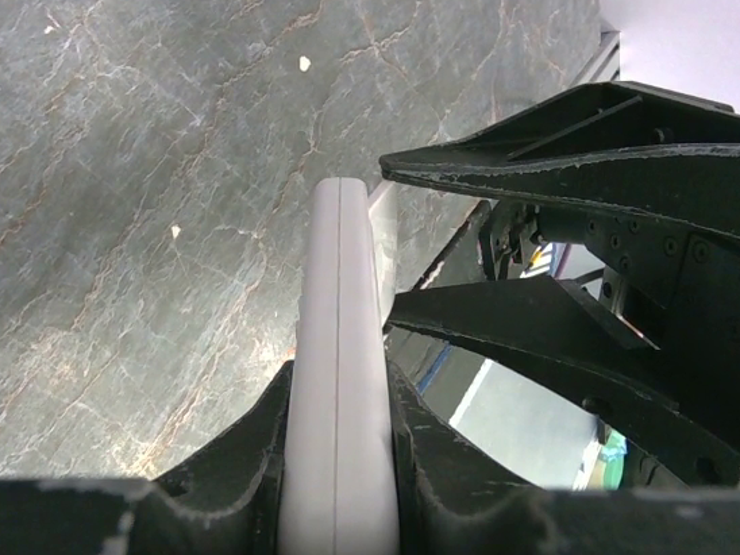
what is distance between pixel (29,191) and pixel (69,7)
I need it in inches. 2.2
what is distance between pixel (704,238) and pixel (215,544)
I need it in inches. 6.3
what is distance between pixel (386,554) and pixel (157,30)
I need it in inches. 7.2
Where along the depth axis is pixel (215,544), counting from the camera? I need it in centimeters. 4.6
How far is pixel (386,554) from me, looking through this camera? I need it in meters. 0.071
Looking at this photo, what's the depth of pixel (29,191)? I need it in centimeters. 16.4
